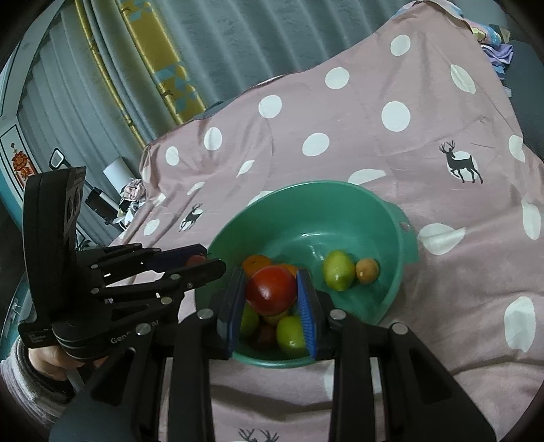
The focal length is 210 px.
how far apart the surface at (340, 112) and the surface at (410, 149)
19 cm.
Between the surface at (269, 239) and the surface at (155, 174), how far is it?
63 cm.
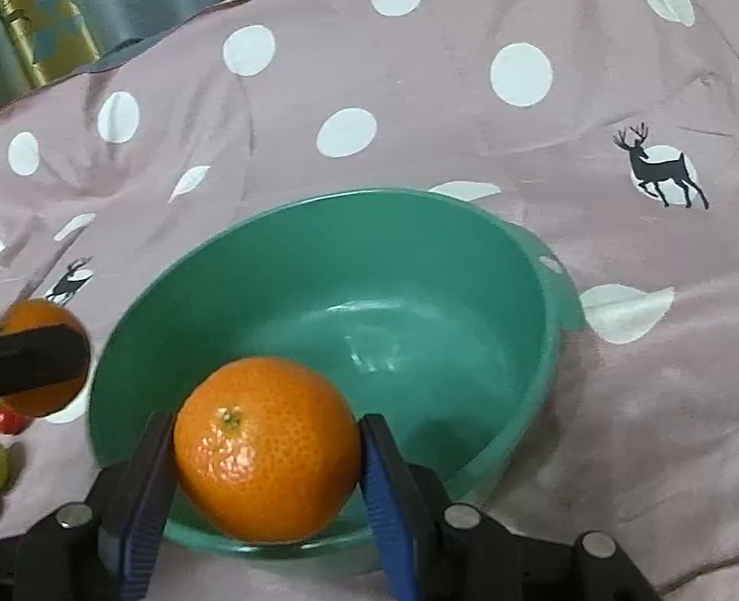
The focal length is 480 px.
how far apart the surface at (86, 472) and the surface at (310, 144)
40 cm.
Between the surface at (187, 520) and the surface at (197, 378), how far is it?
12 cm.
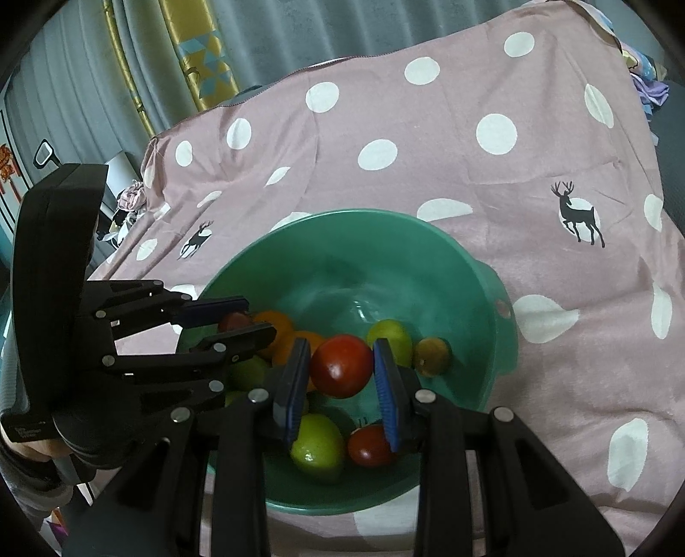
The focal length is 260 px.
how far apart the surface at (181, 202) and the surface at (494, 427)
72 cm.
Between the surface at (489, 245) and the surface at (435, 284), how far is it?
11 cm.
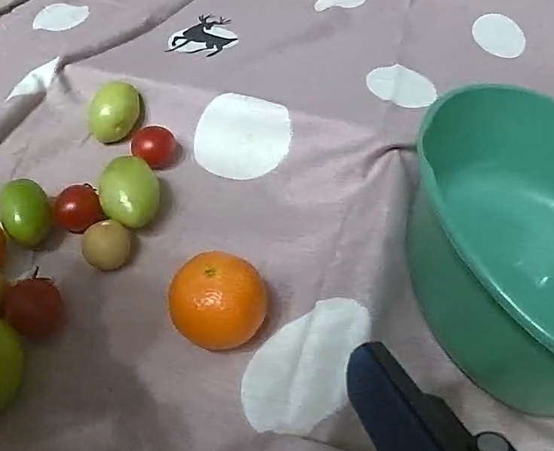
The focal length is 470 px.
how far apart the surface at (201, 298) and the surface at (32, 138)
20 cm.
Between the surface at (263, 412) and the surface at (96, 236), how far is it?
13 cm.
